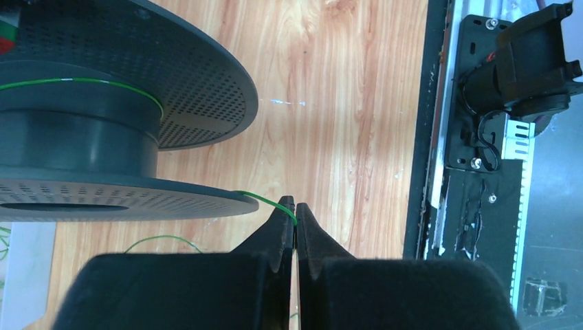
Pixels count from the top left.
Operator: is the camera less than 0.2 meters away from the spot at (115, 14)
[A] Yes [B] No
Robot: A
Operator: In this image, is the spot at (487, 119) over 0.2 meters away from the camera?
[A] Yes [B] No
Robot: A
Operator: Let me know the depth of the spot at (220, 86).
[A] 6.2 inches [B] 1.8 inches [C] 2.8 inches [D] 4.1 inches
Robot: A
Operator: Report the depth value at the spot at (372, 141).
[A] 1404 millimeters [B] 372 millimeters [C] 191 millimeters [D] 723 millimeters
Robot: B
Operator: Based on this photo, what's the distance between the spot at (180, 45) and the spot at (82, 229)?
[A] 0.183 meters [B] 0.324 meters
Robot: B
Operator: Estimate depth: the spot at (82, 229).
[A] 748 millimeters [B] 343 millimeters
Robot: B
